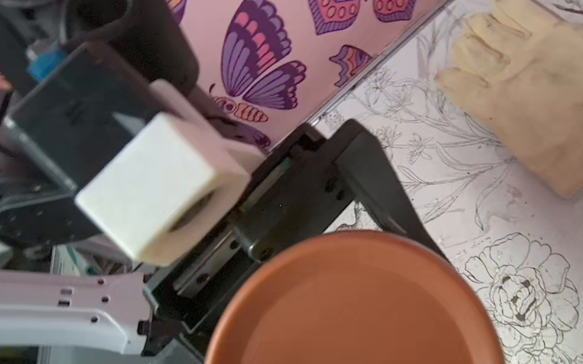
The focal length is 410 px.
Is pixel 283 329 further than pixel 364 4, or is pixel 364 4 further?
pixel 364 4

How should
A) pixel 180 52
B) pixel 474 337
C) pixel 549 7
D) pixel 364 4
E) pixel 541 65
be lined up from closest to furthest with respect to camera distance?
pixel 474 337 < pixel 180 52 < pixel 541 65 < pixel 549 7 < pixel 364 4

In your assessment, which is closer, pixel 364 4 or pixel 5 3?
pixel 5 3

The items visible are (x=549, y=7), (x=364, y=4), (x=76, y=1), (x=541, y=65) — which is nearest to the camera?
(x=76, y=1)

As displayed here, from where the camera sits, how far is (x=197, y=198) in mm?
111

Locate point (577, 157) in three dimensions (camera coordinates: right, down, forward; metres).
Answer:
(0.260, -0.023, 0.334)

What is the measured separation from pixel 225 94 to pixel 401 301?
60.1cm

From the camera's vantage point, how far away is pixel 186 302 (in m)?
0.192

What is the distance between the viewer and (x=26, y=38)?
0.614 ft

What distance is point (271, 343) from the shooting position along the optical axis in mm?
109

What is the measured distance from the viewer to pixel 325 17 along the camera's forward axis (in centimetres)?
61.7

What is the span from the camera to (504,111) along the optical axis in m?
0.405

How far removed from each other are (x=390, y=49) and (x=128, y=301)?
0.459m

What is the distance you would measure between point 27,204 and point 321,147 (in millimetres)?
149

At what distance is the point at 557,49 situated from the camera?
1.274 feet

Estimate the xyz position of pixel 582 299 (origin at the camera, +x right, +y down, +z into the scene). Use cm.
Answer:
(24.0, 9.0, 29.0)

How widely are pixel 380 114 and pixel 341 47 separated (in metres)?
0.155

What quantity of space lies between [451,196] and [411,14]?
329 mm

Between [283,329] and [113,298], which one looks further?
[113,298]

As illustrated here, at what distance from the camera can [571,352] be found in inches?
11.06

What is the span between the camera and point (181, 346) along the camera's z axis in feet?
0.543

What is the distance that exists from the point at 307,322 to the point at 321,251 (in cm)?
1.8

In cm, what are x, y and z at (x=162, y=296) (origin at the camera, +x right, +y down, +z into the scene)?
(-5.2, 4.6, 18.6)
